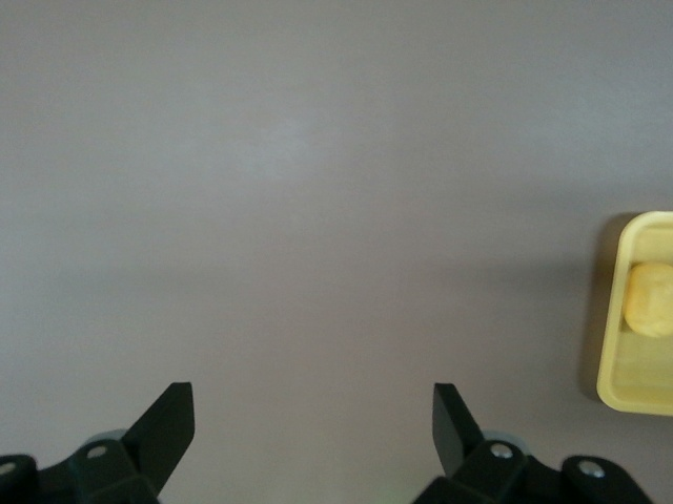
Q: How much distance separates the camera from the tray located at <612, 347>? Use a full sentence.
A: From where the picture was taken, the tray located at <612, 347> is about 0.519 m away.
Q: Check whether the surface at <500, 133> lies at a greater depth than the surface at <82, 341>. Reply YES or NO.
A: NO
Q: What's the depth of the surface at <444, 298> in this frame? Use a full sentence.
A: The surface at <444, 298> has a depth from the camera of 0.560 m.
Q: What's the camera's distance to the surface at <525, 440>? Use a full sentence.
A: Along the camera's viewing axis, the surface at <525, 440> is 0.582 m out.
Q: What's the camera's distance to the surface at <341, 168>? Use a full sentence.
A: Seen from the camera, the surface at <341, 168> lies at a depth of 0.548 m.
Q: For the log: distance between the tray located at <612, 347> and the surface at <341, 168>? Use a full sentence.
A: Measured in 3D, the distance from the tray located at <612, 347> to the surface at <341, 168> is 0.422 m.
Q: Give the depth of the surface at <521, 243> relative to the camera. Tell me briefly.
A: The surface at <521, 243> is at a depth of 0.528 m.
Q: The surface at <82, 341> from the surface at <500, 133>, distance? Use a full sentence.
A: The surface at <82, 341> and the surface at <500, 133> are 0.721 m apart.
